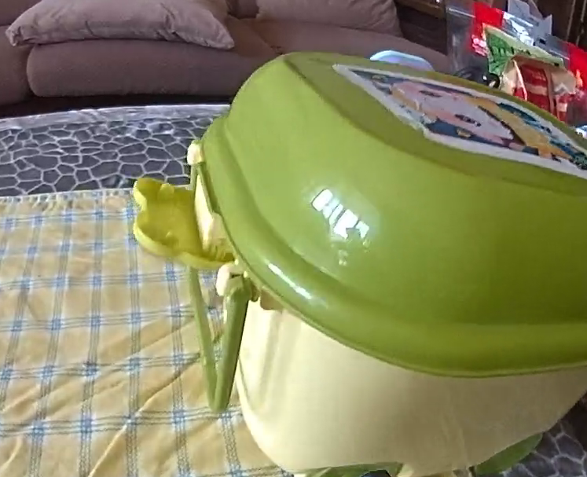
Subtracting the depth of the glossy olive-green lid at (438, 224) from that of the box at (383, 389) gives 33 mm.
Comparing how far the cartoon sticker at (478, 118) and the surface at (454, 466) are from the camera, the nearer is the cartoon sticker at (478, 118).
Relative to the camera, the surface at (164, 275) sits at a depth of 363 mm.
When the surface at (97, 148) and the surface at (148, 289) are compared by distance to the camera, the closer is the surface at (148, 289).
